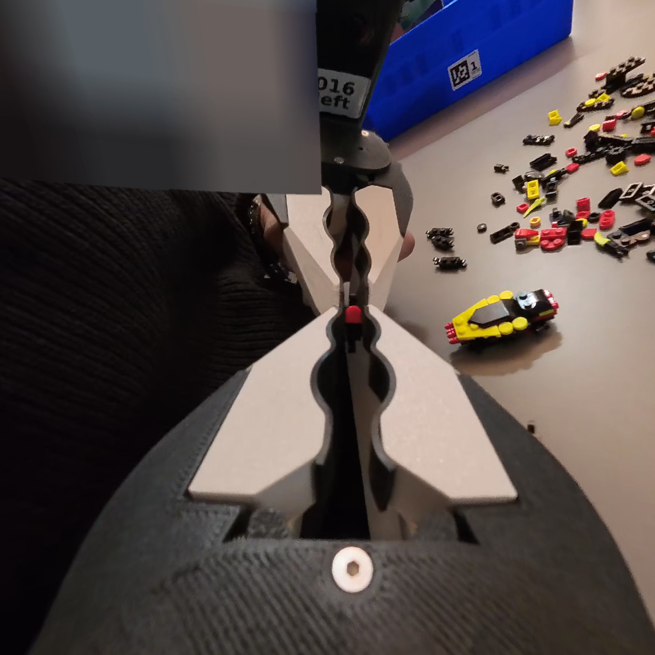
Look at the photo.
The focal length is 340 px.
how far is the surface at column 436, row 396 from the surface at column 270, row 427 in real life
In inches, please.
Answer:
1.6 in
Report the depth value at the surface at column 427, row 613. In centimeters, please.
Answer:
4.3 cm
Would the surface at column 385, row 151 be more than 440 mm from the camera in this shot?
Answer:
no
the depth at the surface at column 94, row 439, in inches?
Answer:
5.9 in
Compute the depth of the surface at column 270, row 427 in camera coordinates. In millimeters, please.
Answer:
78 mm
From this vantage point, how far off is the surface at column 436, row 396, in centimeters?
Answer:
8.4 cm
